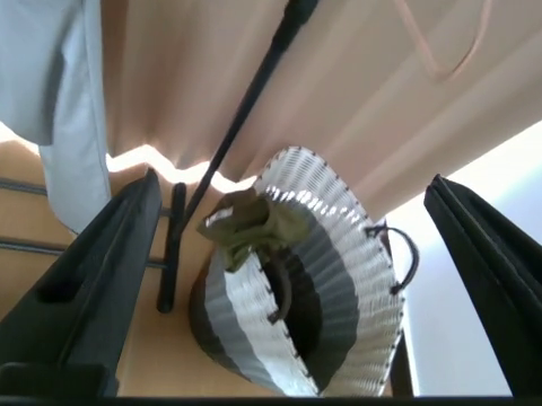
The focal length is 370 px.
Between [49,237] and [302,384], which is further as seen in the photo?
[49,237]

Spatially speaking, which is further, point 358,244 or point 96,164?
point 358,244

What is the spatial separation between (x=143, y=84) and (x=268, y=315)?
590mm

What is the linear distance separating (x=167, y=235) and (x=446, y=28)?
0.848 meters

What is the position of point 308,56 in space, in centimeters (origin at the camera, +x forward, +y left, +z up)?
(79.0, -8.2, 31.8)

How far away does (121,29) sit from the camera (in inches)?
28.09

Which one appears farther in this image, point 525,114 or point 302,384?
point 525,114

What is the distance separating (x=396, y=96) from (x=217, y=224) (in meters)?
0.578

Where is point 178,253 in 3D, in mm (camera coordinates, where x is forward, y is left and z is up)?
(1019, 258, -141)

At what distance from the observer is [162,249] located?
39.61 inches

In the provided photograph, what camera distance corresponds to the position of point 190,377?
0.930 metres

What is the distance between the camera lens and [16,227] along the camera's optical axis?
87.4 cm

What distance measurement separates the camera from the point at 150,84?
840 mm

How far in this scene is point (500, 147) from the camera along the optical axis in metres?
1.008

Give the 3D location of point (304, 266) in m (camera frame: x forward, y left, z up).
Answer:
(0.961, -0.088, -0.168)

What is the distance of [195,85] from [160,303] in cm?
56.8

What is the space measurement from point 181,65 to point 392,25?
0.454 metres

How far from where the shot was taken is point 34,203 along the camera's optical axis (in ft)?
2.982

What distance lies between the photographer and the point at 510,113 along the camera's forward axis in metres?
0.912

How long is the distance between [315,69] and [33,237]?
2.593 ft

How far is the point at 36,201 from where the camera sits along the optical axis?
912 millimetres
